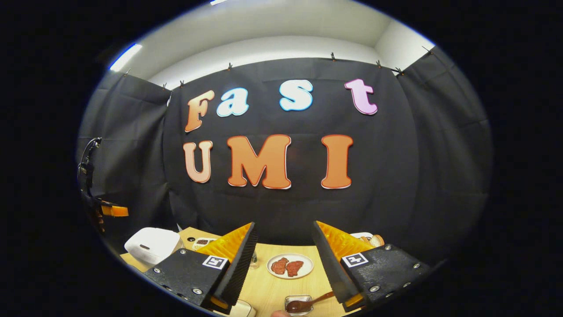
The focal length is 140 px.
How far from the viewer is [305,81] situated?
68.4cm

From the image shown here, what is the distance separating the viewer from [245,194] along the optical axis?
2.499 feet

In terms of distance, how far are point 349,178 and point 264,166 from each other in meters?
0.446

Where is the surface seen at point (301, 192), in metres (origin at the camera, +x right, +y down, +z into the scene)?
(0.097, 0.175, 0.704)

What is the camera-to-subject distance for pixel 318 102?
0.680 meters

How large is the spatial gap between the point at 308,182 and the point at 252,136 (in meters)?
0.405

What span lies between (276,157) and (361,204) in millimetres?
543

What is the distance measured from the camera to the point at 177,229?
0.929m

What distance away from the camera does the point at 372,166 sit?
633mm

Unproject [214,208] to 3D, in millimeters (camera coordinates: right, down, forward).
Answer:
(-443, 345, 815)

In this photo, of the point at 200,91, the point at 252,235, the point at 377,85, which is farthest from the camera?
the point at 200,91

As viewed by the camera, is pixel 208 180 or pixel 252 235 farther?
pixel 208 180

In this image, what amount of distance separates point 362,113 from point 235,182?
2.729ft

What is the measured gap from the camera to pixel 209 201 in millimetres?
822

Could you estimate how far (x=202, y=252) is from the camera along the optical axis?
71mm

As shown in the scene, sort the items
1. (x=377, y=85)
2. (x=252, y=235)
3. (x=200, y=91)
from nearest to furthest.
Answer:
(x=252, y=235) → (x=377, y=85) → (x=200, y=91)

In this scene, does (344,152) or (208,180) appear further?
(208,180)

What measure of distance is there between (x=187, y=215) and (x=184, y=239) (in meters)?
0.355

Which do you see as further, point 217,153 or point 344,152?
point 217,153

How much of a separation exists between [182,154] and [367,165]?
1.210 m

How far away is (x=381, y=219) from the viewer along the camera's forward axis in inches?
24.15

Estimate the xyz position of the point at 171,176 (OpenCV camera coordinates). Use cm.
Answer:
(-93.3, 14.1, 91.6)

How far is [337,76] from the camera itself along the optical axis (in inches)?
25.66
